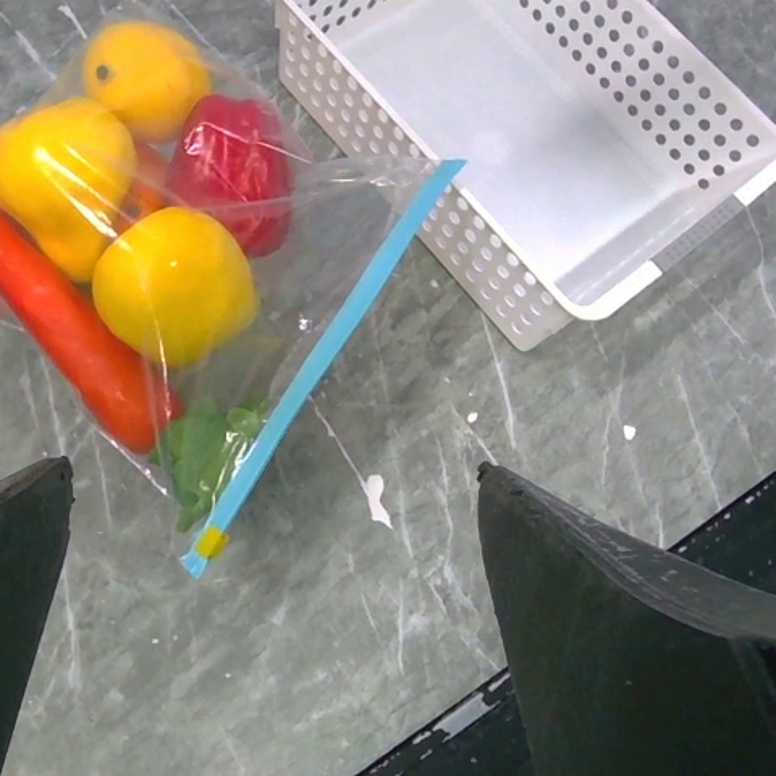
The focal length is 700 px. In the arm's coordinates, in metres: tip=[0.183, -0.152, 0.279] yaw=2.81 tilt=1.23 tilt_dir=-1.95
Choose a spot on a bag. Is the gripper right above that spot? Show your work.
Bag: pixel (144, 230)
Spot straight below the gripper: (228, 577)
Error right in the picture ~ -0.050 m
Error up in the picture ~ 0.145 m
Picture right, in the arm's axes = (cos(yaw), sin(yaw)) = (cos(2.81), sin(2.81)) = (-0.946, 0.326)
Picture up, in the arm's axes = (-sin(yaw), cos(yaw)) = (-0.326, -0.946)
Move = error right * picture right + error up * picture up = -0.050 * (-0.946, 0.326) + 0.145 * (-0.326, -0.946) = (0.000, -0.153) m
Goal = tip + move = (0.183, -0.152) + (0.000, -0.153) = (0.183, -0.305) m
Distance to move = sqrt(0.000**2 + (-0.153)**2) = 0.153 m
Lined up (within 0.02 m)? 0.153 >= 0.02, so no
